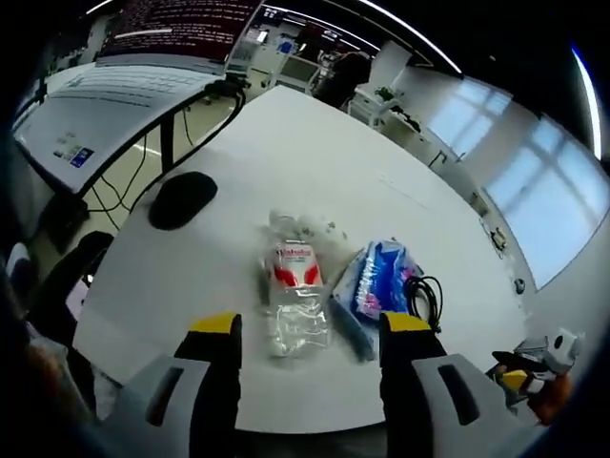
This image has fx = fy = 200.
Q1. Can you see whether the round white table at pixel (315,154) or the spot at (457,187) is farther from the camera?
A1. the spot at (457,187)

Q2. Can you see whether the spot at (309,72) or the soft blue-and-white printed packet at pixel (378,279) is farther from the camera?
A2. the spot at (309,72)

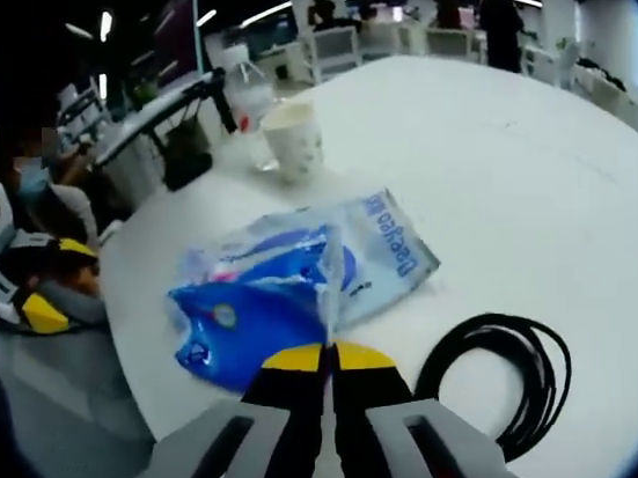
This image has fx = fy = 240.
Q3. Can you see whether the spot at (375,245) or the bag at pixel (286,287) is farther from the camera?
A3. the spot at (375,245)

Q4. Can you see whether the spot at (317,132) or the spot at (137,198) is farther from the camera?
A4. the spot at (137,198)

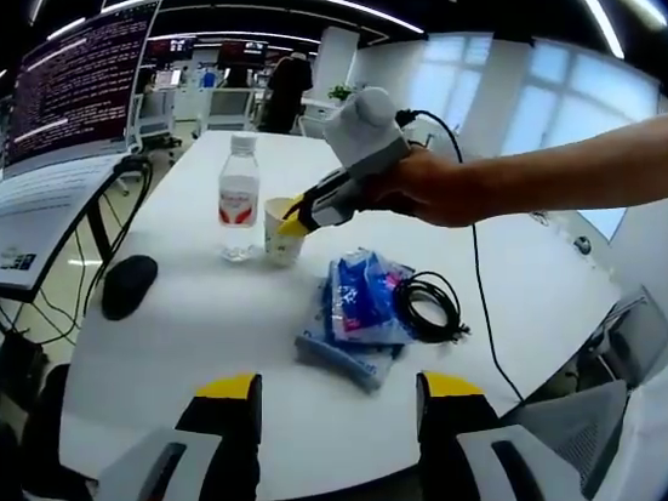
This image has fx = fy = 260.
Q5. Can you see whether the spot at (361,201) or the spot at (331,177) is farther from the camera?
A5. the spot at (331,177)

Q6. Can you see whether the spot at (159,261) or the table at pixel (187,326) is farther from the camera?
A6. the spot at (159,261)

